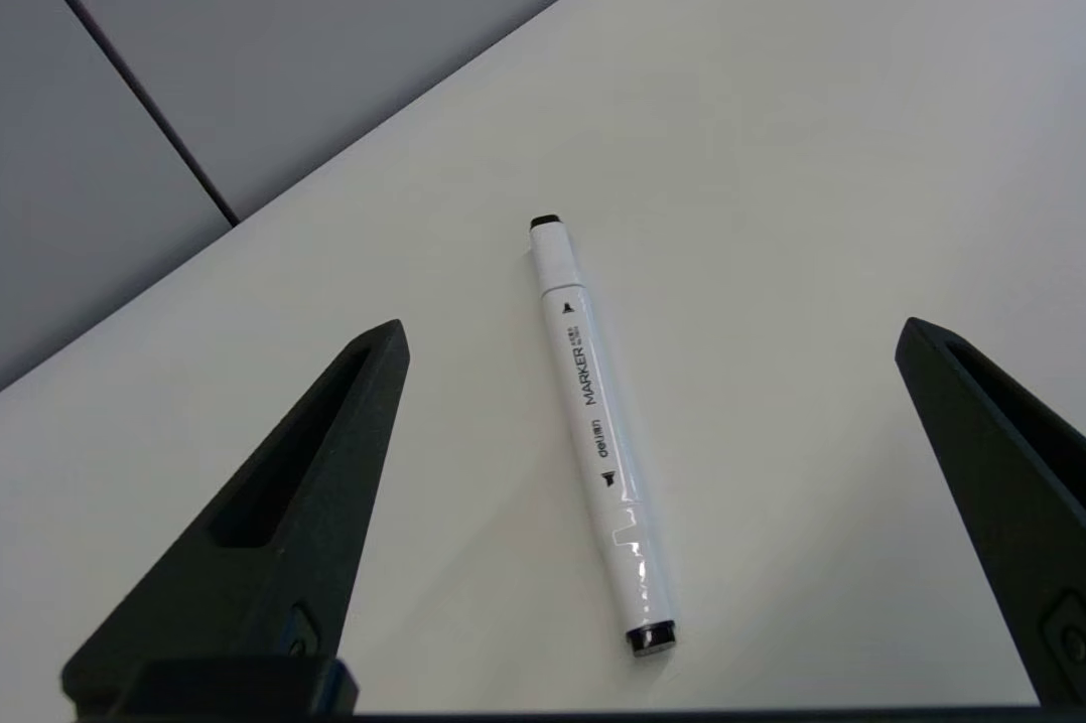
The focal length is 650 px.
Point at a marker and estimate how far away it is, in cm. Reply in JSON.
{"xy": [623, 528], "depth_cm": 17.9}
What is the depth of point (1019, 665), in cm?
16.5
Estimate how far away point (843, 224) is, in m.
0.249
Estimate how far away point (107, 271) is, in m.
0.243
